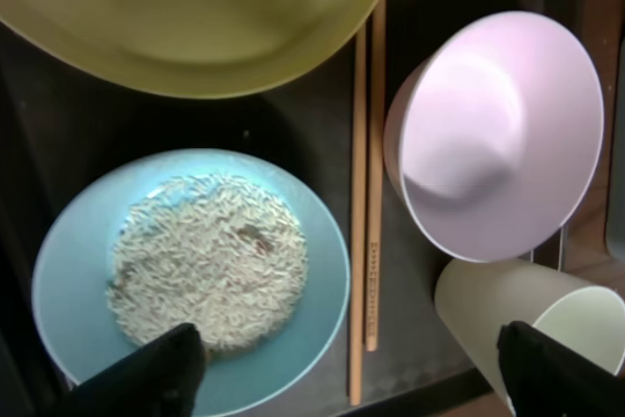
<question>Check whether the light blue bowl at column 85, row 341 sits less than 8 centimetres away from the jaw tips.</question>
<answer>No</answer>
